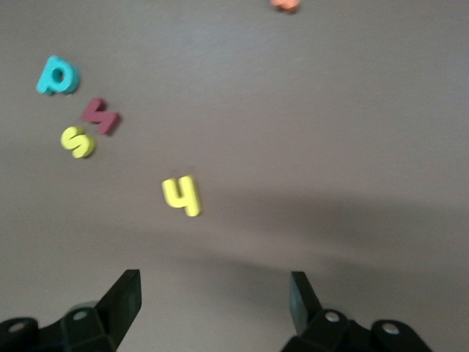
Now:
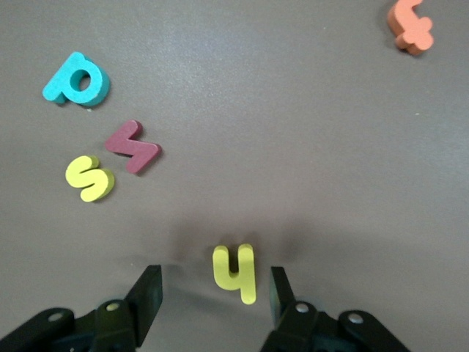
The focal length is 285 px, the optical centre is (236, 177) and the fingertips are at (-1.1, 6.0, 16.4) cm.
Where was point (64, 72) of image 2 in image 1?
[47, 72]
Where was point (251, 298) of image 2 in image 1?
[195, 211]
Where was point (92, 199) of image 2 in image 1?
[81, 155]
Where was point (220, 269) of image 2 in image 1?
[169, 193]
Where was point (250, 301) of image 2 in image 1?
[194, 214]
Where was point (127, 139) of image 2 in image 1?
[95, 111]
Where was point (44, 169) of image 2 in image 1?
[46, 140]
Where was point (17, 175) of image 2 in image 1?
[32, 146]
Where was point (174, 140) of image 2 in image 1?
[128, 107]
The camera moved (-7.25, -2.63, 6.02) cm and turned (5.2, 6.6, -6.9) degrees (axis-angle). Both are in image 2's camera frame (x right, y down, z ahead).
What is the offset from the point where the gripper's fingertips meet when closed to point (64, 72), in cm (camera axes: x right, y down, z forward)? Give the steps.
In image 1: (47, 72)
Lens distortion: small
With the camera's turn undone = (47, 72) rotated by (-5.2, -6.6, 6.9) degrees = (17, 68)
Parallax in x = 17 - 64 = -47 px
Pixels from centre = 17 - 236 = -219 px
Depth = (focal length · move right - pixels from centre · move ahead) / parallax = (285 · (-7.25) - (-219) · 6.02) / (-47) = (-2066.25 - (-1318.38)) / (-47) = -747.87 / (-47) = 15.9 cm
Right of the camera = (x - centre x) · depth / focal length = (64 - 236) · 15.9 / 285 = -9.6 cm
Down from the camera = (y - centre y) · depth / focal length = (72 - 177) · 15.9 / 285 = -5.9 cm
Offset = (right, down, depth) - fingertips = (-9.6, -5.9, 15.9) - (-1.1, 6.0, 16.4) = (-8.5, -11.9, -0.5) cm
Between the fingers? no
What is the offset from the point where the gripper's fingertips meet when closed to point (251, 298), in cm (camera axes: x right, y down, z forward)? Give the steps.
In image 1: (195, 211)
Lens distortion: small
With the camera's turn undone = (195, 211) rotated by (-5.2, -6.6, 6.9) degrees = (154, 231)
Parallax in x = 154 - 251 = -97 px
Pixels from centre = 154 - 236 = -82 px
Depth = (focal length · move right - pixels from centre · move ahead) / parallax = (285 · (-7.25) - (-82) · 6.02) / (-97) = (-2066.25 - (-493.64)) / (-97) = -1572.61 / (-97) = 16.2 cm
Right of the camera = (x - centre x) · depth / focal length = (251 - 236) · 16.2 / 285 = 0.9 cm
Down from the camera = (y - centre y) · depth / focal length = (298 - 177) · 16.2 / 285 = 6.9 cm
Offset = (right, down, depth) - fingertips = (0.9, 6.9, 16.2) - (-1.1, 6.0, 16.4) = (2.0, 0.9, -0.2) cm
Between the fingers? maybe
